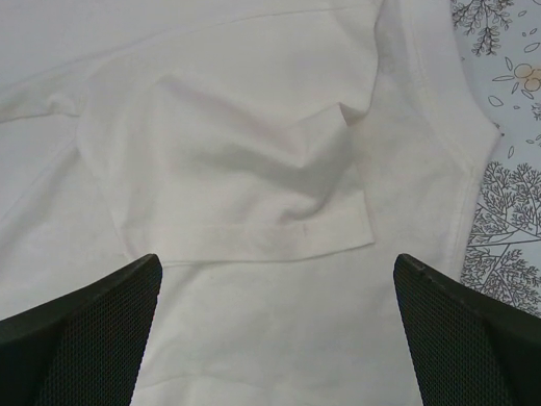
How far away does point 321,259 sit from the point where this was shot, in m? 0.267
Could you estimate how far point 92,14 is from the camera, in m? 0.332
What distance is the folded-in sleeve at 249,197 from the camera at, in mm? 284
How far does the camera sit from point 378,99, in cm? 26.1
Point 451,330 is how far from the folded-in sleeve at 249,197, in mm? 198
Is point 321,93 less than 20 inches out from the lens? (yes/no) yes
